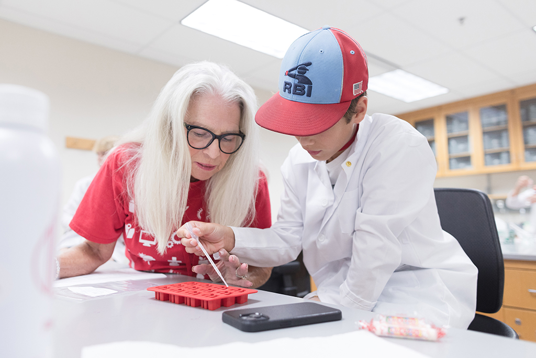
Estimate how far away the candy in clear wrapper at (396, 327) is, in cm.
47.5
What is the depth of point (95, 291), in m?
0.768
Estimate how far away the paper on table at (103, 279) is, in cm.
97.5
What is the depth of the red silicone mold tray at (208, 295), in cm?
67.4
